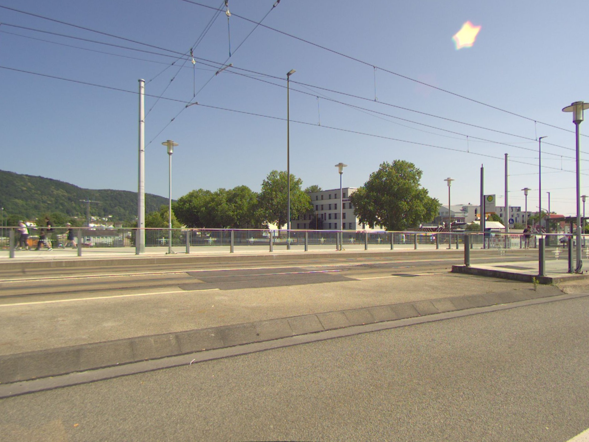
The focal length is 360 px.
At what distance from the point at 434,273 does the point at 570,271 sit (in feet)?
11.2

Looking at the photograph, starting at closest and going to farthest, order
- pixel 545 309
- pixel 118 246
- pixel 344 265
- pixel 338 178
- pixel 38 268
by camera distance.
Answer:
pixel 545 309 → pixel 38 268 → pixel 344 265 → pixel 338 178 → pixel 118 246

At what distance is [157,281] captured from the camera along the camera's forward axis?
7651 millimetres

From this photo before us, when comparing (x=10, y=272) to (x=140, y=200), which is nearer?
(x=10, y=272)

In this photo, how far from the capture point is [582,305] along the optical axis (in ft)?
23.5

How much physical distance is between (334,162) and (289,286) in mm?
12954

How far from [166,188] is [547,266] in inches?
531

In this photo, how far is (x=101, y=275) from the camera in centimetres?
836

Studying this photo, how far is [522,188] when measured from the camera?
29.0m

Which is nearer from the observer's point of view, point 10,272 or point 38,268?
point 10,272

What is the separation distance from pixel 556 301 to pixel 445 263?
5275mm

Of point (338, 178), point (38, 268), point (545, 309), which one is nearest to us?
point (545, 309)

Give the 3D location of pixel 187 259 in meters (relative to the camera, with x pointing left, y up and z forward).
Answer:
(3.76, -1.32, 12.64)

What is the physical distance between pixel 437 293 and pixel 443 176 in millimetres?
18935

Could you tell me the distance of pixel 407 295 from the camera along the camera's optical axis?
22.4ft

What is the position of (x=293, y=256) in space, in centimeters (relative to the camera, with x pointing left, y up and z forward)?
(4, -139, 1450)

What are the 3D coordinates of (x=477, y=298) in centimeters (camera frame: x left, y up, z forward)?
(-358, -146, 724)

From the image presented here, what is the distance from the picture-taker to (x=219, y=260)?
501 inches

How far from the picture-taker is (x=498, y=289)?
778 cm

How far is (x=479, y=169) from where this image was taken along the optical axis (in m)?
52.0

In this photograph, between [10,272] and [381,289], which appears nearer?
[381,289]

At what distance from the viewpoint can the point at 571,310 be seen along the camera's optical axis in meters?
6.71

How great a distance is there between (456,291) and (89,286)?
723 cm
